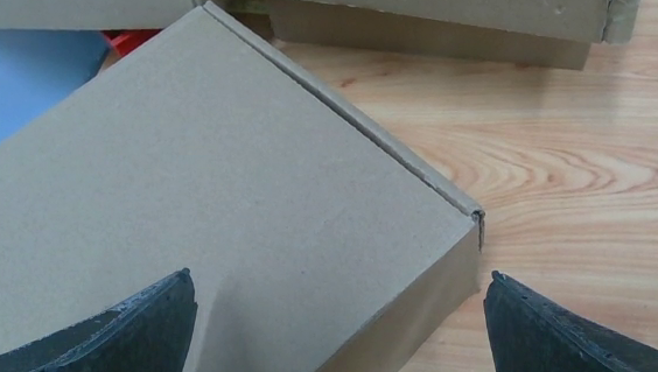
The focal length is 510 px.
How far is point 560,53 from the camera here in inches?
10.31

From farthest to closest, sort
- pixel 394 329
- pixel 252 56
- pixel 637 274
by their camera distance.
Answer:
pixel 252 56 > pixel 637 274 > pixel 394 329

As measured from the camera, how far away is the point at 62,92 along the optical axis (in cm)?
38.8

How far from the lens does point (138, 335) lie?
0.106 meters

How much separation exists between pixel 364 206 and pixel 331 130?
1.52 inches

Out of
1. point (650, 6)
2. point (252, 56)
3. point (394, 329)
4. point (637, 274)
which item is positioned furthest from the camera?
point (650, 6)

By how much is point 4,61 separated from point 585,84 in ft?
1.209

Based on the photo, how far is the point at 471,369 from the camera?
193mm

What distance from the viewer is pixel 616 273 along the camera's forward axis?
0.202 meters

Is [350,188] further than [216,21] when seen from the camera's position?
No

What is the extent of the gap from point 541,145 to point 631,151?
0.132ft

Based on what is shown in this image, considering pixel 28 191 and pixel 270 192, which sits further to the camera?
pixel 28 191

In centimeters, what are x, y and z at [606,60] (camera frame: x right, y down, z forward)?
(14.7, -6.7, 26.6)

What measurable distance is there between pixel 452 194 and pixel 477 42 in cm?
13.9

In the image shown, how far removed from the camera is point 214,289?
170 millimetres

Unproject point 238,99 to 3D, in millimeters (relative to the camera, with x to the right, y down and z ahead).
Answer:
(-38, -36, 219)

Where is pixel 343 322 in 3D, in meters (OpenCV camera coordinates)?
(0.005, 0.042, 0.153)

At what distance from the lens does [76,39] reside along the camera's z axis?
385 mm

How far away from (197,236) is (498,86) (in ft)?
0.588

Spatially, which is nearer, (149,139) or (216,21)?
(149,139)

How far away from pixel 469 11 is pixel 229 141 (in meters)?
0.111

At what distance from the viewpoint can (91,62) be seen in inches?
15.61

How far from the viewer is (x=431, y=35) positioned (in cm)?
28.4
